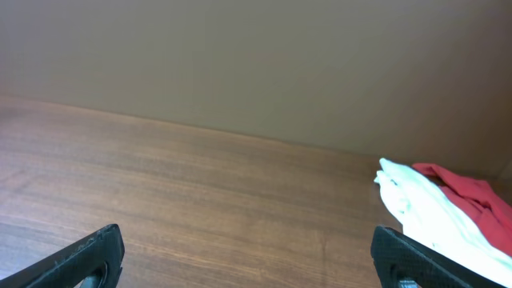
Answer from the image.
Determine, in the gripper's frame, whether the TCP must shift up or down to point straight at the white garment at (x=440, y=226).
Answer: Down.
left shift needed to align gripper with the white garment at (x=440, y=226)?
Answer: No.
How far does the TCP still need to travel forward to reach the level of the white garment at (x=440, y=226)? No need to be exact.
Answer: Approx. 22 cm.
